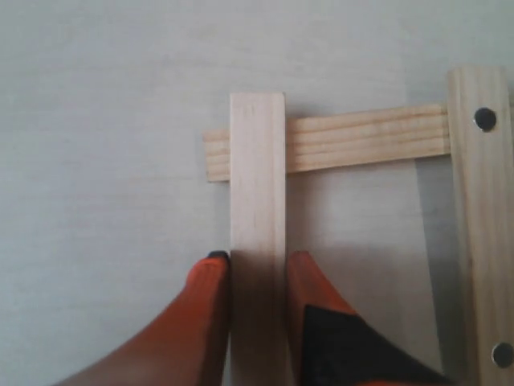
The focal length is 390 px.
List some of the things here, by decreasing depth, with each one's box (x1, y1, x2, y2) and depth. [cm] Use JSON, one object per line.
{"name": "black screw", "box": [474, 107, 497, 133], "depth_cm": 13.7}
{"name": "black screw", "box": [492, 343, 514, 368], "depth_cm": 12.5}

